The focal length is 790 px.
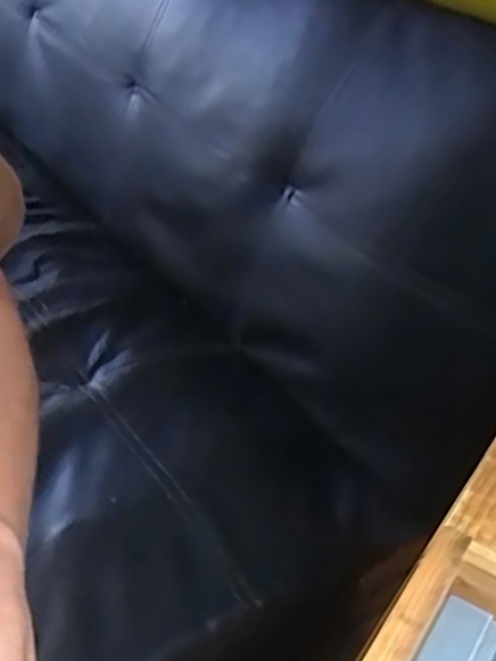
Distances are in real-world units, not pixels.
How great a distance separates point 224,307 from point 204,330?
0.056 meters

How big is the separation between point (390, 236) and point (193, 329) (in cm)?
40.9

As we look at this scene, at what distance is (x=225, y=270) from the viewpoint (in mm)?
1098

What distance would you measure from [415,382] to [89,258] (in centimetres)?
66.6

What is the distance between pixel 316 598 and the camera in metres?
0.755

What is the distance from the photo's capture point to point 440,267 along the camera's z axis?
2.607 ft

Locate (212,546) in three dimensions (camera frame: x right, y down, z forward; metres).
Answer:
(-0.036, 0.216, 0.766)

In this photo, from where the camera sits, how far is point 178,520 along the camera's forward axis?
2.549 ft

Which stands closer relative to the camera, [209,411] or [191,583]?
[191,583]

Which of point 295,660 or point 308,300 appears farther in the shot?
point 308,300

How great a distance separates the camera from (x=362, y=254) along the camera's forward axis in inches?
33.70

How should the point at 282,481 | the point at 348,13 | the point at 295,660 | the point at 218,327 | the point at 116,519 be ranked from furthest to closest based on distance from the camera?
the point at 218,327 > the point at 348,13 > the point at 282,481 > the point at 116,519 > the point at 295,660

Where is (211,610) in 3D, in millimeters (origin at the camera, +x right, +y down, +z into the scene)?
(-35, 269, 731)

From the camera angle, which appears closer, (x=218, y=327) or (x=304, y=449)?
(x=304, y=449)

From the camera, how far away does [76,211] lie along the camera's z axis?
136.1 cm

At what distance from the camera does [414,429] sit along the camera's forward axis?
887 mm

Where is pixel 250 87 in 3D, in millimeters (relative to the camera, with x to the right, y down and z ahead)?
(2, -308, 1039)

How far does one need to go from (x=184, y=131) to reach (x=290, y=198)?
249 mm

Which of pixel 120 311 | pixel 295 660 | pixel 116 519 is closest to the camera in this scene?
pixel 295 660

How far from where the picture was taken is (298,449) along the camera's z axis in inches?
36.06

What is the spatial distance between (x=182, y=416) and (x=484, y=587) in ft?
2.067

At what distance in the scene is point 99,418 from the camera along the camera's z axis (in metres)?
0.885

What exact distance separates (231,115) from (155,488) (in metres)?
0.515
